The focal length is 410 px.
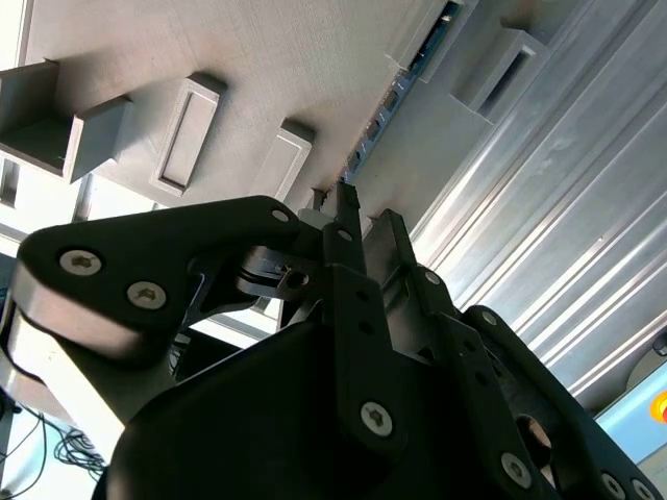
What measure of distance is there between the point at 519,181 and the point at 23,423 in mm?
1855

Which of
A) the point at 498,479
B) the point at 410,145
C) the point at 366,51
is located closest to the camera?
the point at 498,479

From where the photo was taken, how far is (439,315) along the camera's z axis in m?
0.105

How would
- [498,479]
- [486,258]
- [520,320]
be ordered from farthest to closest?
[520,320] → [486,258] → [498,479]

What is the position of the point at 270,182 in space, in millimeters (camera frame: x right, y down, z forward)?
(-31, -32, 209)

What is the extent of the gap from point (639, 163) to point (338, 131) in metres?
0.161

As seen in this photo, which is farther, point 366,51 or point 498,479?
point 366,51

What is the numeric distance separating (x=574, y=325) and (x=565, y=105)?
0.489 ft

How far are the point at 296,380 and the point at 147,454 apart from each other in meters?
0.028

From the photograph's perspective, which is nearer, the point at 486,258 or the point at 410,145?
the point at 410,145

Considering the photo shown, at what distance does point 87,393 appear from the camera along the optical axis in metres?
0.066

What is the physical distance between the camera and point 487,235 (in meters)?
0.240

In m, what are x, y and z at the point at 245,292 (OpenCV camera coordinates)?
(-0.024, 0.013, 0.114)

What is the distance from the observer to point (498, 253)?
9.69 inches

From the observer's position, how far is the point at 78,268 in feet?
0.235

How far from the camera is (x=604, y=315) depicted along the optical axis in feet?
0.882

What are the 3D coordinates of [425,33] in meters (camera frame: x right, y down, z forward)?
(0.037, -0.084, 0.161)

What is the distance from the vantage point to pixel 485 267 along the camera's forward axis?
0.824 feet

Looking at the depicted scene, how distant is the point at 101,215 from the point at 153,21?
115 mm

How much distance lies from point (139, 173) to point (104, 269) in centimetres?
16.3

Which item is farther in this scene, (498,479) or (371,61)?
(371,61)

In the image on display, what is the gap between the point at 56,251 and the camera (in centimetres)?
7.2

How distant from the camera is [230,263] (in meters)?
0.107
